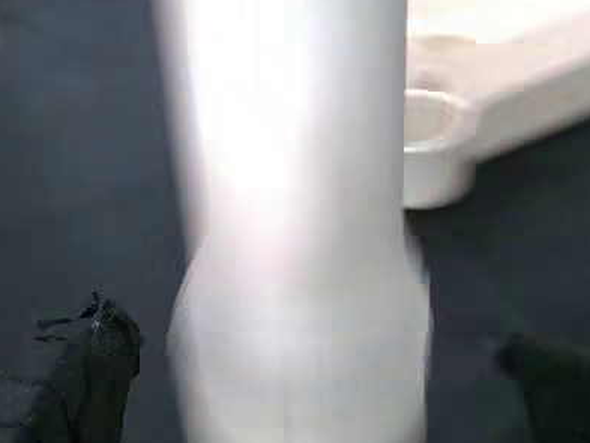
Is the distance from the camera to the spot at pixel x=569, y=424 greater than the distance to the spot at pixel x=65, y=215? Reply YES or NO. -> NO
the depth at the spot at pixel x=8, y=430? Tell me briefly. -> 6.3 cm, roughly.
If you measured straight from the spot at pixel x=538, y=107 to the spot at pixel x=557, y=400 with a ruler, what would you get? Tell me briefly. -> approx 23.1 cm
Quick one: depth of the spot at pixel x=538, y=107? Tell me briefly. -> I'd estimate 29.0 cm.
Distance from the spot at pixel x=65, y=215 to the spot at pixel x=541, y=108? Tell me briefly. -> I get 24.7 cm.
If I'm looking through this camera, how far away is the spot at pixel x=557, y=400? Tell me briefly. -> It's about 8.7 cm away.
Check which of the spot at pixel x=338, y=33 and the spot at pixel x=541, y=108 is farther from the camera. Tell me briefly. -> That would be the spot at pixel x=541, y=108.
